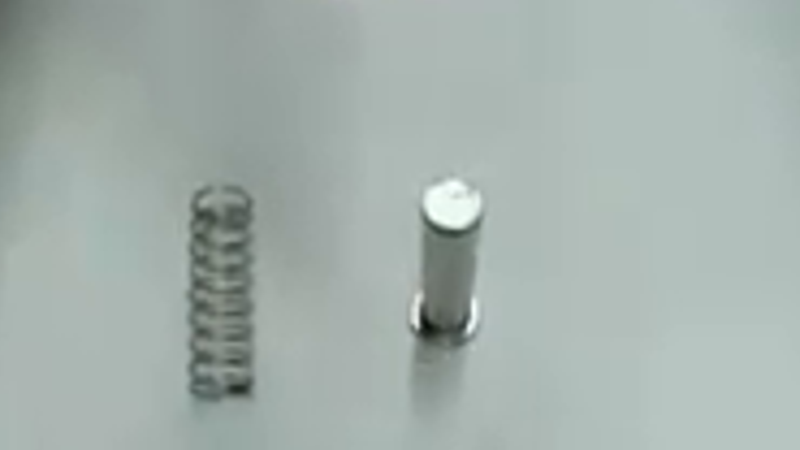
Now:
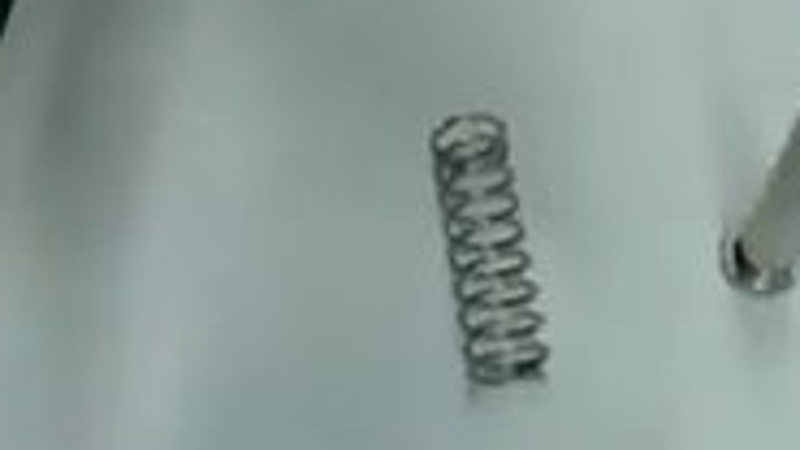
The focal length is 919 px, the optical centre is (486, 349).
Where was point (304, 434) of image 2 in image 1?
[78, 424]
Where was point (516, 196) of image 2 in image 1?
[251, 253]
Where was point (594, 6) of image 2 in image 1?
[361, 90]
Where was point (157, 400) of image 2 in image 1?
out of view
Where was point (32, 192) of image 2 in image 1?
out of view
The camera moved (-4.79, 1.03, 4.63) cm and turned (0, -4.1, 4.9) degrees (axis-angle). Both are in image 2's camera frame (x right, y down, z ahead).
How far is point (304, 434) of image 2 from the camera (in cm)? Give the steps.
Match in image 1: (78, 424)
Lens distortion: too large to triangulate
Depth ≈ 16.5 cm
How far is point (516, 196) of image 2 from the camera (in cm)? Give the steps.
Match in image 1: (251, 253)
Lens distortion: small
With the camera's turn undone = (251, 253) rotated by (0, 4.1, -4.9) degrees = (313, 272)
Disparity in x = 313 - 516 = -203 px
Pixels from centre = 313 - 486 = -173 px
Depth = (focal length * move right - pixels from centre * move ahead) / disparity = (919 * (-4.79) - (-173) * 4.63) / (-203) = (-4402.01 - (-800.99)) / (-203) = -3601.02 / (-203) = 17.7 cm
